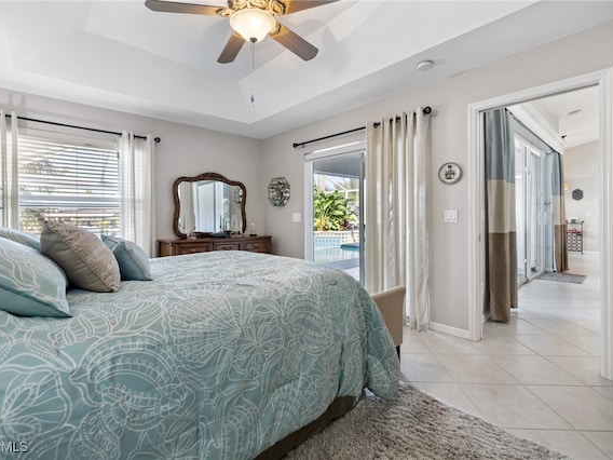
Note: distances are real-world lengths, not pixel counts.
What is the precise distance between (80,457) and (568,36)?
11.7ft

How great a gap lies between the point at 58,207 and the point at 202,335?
3.32 m

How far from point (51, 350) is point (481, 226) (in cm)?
318

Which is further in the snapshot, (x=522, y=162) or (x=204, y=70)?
(x=522, y=162)

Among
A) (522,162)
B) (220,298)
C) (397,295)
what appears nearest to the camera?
(220,298)

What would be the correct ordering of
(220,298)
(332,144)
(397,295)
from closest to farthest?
(220,298) < (397,295) < (332,144)

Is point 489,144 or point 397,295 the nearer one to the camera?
point 397,295

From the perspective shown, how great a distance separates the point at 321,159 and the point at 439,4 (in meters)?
2.26

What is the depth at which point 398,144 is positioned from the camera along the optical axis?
3289 millimetres

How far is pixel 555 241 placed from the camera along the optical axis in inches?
244

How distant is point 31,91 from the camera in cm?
302

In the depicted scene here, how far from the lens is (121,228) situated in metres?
3.65

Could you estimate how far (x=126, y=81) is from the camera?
3.09 meters

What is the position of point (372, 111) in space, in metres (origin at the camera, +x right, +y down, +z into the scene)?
(0.76, -1.37, 3.55)

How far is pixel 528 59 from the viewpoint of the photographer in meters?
2.49

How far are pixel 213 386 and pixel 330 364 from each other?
653 millimetres

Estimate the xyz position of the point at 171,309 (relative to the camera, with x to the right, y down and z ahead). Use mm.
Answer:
(-489, 286, 1084)

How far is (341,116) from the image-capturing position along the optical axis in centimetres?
390

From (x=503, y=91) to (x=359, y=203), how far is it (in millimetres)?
1825

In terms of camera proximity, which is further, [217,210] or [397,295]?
[217,210]

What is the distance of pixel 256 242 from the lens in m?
4.52

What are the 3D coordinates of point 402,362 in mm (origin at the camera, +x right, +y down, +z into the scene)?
(748, 1041, 2417)

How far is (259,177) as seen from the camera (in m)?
5.07
